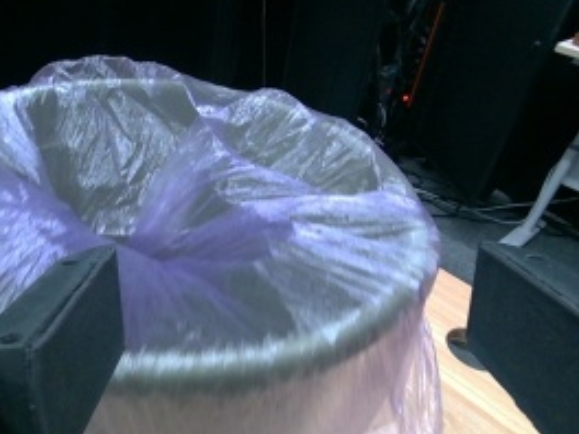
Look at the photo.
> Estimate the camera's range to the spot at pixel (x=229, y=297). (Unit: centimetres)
14.3 centimetres
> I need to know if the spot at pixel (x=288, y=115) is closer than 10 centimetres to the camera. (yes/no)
no
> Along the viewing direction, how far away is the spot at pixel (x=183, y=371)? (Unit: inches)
4.6 inches
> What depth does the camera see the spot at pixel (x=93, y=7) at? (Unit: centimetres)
127.7 centimetres
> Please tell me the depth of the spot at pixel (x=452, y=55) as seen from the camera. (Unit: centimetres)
190.0 centimetres
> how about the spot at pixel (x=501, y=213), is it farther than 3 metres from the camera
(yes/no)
no
